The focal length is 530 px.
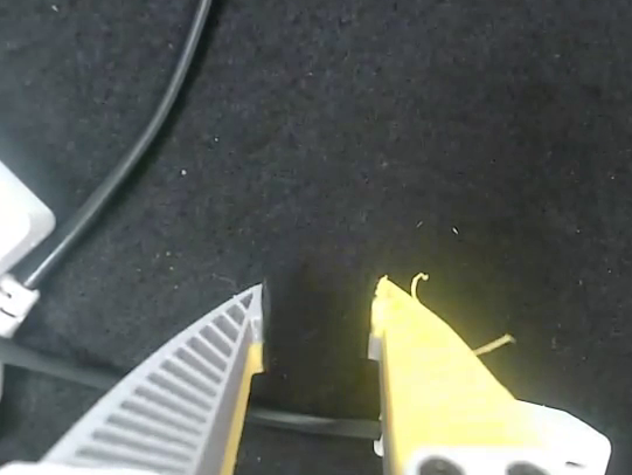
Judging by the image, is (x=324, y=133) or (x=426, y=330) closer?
(x=426, y=330)

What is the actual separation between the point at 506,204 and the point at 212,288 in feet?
0.268

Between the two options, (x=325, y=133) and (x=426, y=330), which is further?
(x=325, y=133)

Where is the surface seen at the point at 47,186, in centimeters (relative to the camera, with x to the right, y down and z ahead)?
(-6.2, -1.2, 12.5)

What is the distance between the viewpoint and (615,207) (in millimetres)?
150

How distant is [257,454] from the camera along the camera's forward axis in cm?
13.7

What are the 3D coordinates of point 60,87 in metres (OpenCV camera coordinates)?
(-0.059, -0.035, 0.124)

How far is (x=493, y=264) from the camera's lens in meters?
0.145

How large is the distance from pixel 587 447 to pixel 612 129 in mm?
85

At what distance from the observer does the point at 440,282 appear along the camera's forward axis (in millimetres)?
142

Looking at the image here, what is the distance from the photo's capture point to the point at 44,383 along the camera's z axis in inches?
5.00

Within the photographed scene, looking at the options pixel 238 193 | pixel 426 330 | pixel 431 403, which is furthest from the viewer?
pixel 238 193

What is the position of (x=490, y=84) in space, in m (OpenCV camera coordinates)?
(0.047, -0.041, 0.142)

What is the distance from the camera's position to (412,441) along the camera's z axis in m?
0.080

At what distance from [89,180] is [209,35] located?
0.148 feet

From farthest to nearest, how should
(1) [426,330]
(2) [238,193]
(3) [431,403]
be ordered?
(2) [238,193]
(1) [426,330]
(3) [431,403]

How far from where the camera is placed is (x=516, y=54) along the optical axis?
0.143 m

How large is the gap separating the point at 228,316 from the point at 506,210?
8.1cm

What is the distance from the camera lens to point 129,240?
0.129 metres

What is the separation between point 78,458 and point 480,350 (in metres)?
0.104

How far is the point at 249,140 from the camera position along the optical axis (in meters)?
0.133

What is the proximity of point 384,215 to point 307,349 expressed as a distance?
0.040m
